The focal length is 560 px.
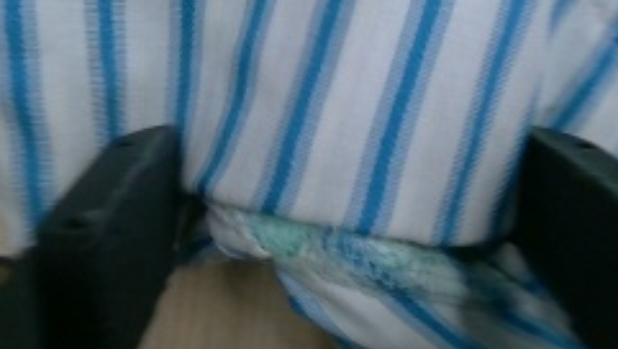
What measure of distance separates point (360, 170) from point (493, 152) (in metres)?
0.020

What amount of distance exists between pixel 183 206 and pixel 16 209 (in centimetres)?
2.7

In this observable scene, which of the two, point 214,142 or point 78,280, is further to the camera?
point 214,142

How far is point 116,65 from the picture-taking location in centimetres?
8.3

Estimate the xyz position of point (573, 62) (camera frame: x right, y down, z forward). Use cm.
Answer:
(3.9, -1.7, 8.2)

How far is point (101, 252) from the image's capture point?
6.2cm

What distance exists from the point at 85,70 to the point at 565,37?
72 mm

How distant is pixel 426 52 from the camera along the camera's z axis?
78mm

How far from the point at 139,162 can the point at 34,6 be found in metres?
0.030

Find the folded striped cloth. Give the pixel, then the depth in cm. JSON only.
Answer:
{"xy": [319, 16], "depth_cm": 7.8}

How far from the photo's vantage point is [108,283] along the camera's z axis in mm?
64

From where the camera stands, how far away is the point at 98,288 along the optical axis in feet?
0.205

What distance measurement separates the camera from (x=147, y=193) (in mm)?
75

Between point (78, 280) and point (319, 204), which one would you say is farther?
point (319, 204)

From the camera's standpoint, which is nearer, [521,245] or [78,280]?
[78,280]

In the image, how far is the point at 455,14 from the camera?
0.253 feet

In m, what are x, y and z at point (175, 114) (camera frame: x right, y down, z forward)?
(-0.021, -0.010, 0.086)

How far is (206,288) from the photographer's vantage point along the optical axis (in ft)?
0.355
